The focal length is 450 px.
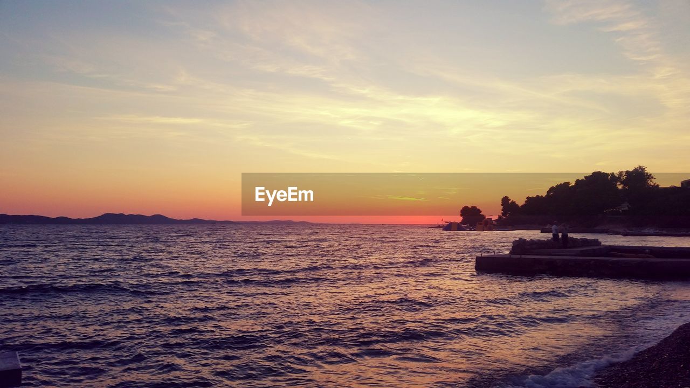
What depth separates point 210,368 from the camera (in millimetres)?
11906

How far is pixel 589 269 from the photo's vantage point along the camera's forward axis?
31141mm

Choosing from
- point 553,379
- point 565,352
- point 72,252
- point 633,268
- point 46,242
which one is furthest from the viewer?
point 46,242

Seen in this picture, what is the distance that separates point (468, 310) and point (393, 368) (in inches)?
362

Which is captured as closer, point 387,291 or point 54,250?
point 387,291

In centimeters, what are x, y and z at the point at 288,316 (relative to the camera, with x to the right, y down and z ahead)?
(-235, 506, 1847)

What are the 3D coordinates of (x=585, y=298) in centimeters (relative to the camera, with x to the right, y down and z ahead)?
(1202, 524, 2236)

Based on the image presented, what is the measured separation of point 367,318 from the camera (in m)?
18.2

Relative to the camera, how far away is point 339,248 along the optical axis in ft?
224

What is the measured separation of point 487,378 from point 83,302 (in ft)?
64.1

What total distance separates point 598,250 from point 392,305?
22.3m

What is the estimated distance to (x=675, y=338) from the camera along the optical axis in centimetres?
1295

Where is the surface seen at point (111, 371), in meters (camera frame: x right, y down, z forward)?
(-6.10, 4.64, 11.70)

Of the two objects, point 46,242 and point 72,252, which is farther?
point 46,242

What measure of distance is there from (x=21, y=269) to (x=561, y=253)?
43.4m

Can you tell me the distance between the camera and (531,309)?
65.3ft

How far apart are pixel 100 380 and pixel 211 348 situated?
3.39 metres

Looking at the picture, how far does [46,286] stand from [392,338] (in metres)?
22.2

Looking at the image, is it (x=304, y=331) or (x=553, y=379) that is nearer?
(x=553, y=379)

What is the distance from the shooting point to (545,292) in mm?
24516

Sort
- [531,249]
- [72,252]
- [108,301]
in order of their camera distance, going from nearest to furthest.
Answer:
[108,301] → [531,249] → [72,252]

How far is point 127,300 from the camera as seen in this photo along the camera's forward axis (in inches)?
877

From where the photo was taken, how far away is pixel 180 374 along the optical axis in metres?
11.5
